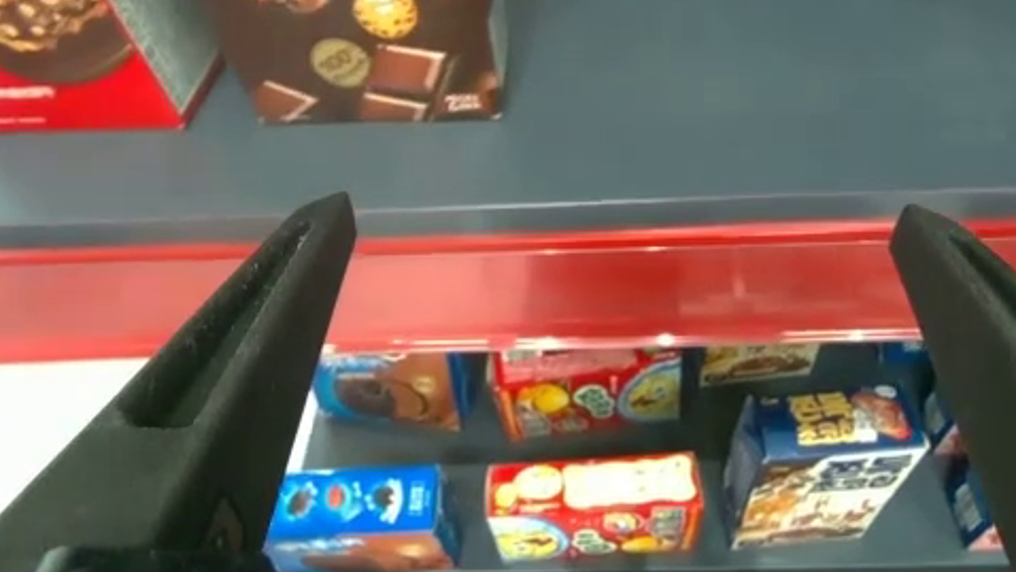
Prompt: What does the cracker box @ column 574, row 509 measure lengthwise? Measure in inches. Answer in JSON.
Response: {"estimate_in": 5.5}

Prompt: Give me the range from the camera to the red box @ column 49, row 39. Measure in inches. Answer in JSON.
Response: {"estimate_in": 8.4}

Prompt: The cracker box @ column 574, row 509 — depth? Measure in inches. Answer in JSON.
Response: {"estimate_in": 17.7}

